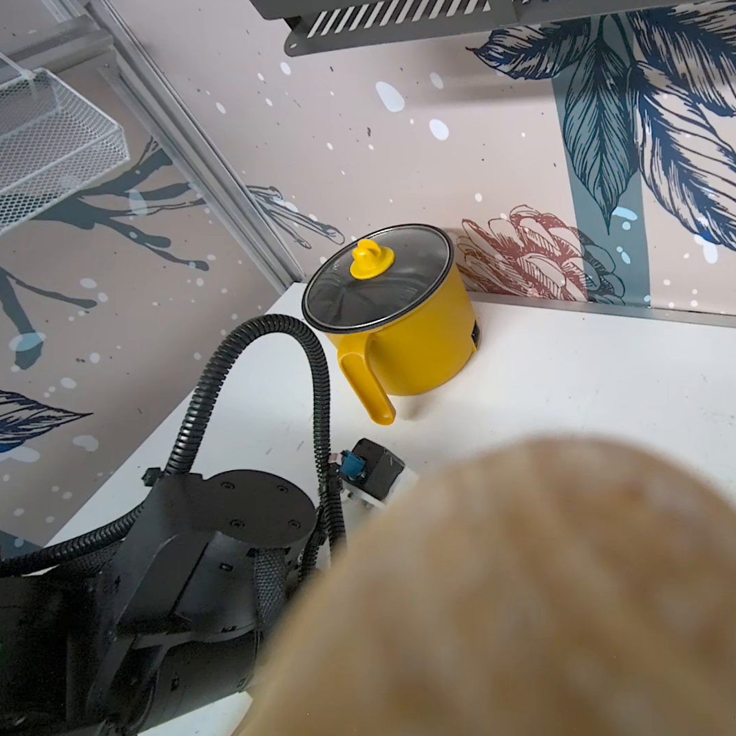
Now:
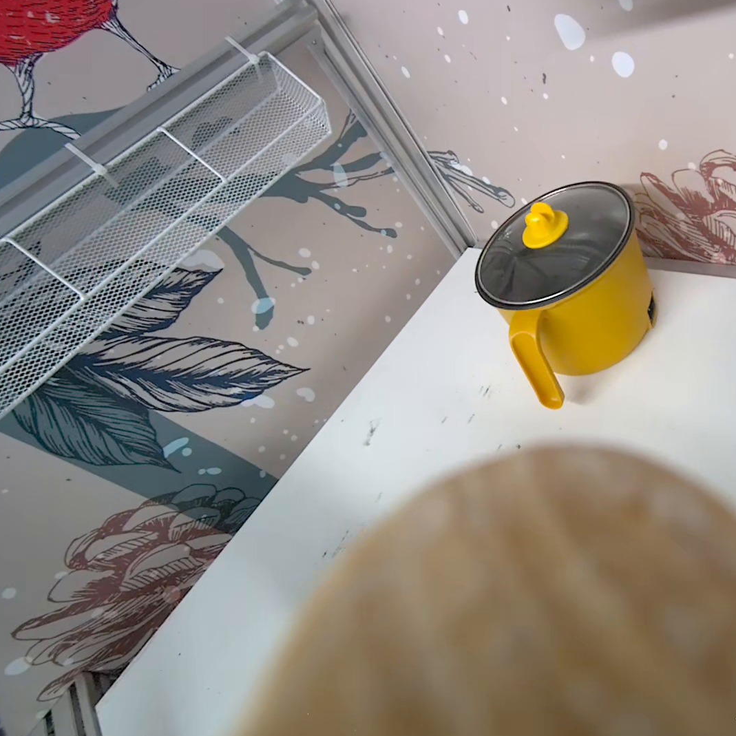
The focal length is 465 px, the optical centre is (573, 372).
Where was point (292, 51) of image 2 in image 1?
[79, 71]
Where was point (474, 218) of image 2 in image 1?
[300, 253]
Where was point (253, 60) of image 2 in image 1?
[27, 75]
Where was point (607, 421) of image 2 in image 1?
[438, 432]
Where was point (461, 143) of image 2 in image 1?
[285, 181]
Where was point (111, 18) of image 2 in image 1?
out of view
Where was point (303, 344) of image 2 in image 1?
[84, 386]
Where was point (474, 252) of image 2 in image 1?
[300, 285]
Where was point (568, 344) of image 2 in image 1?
[397, 365]
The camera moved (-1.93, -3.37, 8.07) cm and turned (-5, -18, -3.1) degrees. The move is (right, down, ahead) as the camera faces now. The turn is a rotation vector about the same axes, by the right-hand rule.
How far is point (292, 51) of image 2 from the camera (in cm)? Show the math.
Same point in image 1: (79, 71)
Lens distortion: small, but non-square pixels can throw off triangulation
Depth by eye ≈ 57.5 cm
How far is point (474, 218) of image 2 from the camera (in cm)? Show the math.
Same point in image 1: (300, 253)
Lens distortion: small, but non-square pixels can throw off triangulation
Depth by eye ≈ 78.4 cm
